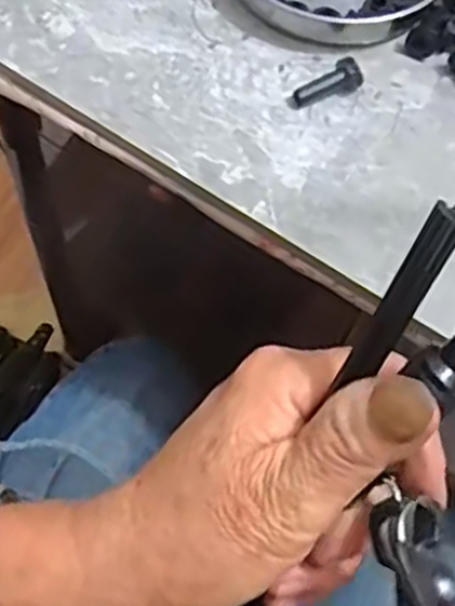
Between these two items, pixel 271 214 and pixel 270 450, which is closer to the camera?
pixel 270 450

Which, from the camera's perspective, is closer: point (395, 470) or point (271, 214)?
point (395, 470)

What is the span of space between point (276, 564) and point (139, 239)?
2.688 ft

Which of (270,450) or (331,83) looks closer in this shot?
(270,450)

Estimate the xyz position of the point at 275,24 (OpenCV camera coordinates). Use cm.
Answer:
(2.8, -16.2, 44.1)

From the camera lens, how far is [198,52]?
43.2 centimetres

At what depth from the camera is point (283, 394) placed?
250 millimetres

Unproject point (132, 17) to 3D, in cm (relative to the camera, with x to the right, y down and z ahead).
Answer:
(-5.6, -16.5, 44.0)

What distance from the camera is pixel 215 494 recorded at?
0.786 feet

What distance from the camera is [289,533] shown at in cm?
23.7

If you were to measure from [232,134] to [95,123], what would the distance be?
7.3 cm

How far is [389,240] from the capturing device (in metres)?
0.391

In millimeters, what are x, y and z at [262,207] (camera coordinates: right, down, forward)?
(17, -48, 393)

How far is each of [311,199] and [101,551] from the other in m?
0.210

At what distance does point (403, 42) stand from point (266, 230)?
0.150m

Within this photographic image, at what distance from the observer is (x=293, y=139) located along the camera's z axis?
1.356ft

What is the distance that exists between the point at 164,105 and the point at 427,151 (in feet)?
0.472

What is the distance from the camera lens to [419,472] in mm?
256

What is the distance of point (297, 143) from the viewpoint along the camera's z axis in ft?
1.354

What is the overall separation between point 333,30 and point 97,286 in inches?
26.06

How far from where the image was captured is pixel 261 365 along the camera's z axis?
256mm
